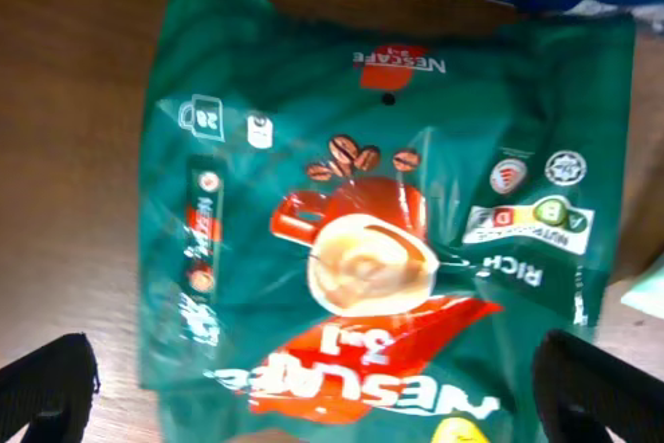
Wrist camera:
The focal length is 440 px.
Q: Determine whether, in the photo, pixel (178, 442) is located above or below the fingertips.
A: Below.
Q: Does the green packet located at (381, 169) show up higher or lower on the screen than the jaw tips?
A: Higher.
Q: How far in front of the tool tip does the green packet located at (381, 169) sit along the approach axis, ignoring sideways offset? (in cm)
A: 9.1 cm.
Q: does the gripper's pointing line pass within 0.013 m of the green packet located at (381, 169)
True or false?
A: False.
